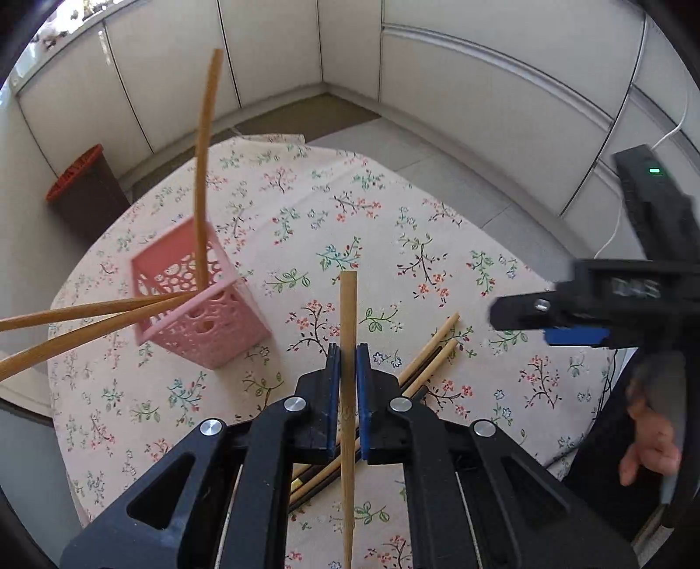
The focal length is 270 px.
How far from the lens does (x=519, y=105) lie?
44.9 centimetres

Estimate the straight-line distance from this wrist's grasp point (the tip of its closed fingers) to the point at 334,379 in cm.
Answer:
3.7

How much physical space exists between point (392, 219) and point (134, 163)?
1.09 metres

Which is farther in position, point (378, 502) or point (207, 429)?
point (378, 502)

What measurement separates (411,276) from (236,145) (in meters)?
0.34

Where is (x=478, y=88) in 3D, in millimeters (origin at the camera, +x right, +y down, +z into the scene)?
(338, -521, 507)

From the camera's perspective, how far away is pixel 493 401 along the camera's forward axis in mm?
194

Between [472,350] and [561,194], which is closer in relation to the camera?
[472,350]

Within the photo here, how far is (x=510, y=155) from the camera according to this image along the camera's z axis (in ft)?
1.87

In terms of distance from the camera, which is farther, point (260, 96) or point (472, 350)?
point (260, 96)

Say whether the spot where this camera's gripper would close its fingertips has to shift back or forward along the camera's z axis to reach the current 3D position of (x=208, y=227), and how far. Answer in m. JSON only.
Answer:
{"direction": "forward", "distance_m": 0.026}

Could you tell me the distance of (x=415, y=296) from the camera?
24.6 cm

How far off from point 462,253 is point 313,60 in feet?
3.83

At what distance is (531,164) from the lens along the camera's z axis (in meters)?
0.53

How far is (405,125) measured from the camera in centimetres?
86.2

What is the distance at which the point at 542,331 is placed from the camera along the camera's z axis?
8.71 inches

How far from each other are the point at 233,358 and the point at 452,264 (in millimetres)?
231

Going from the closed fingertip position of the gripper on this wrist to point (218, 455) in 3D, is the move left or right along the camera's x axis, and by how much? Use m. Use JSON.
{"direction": "left", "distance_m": 0.034}

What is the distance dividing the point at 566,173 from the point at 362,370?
697 mm

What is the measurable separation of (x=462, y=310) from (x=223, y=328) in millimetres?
205

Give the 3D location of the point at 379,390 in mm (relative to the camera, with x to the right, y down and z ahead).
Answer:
(10, 36, 89)

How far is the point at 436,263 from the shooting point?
263 mm

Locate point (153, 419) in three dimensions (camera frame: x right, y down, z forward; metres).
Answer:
(-0.189, 0.127, 0.185)

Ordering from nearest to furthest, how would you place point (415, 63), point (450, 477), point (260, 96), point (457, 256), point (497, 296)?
point (450, 477) < point (497, 296) < point (457, 256) < point (415, 63) < point (260, 96)

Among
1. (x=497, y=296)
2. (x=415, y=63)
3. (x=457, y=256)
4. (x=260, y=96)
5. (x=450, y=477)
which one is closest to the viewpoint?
(x=450, y=477)

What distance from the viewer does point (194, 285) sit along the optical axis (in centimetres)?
20.4

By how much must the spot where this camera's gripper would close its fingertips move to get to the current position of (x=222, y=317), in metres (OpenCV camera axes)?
(-0.086, -0.014, 0.036)
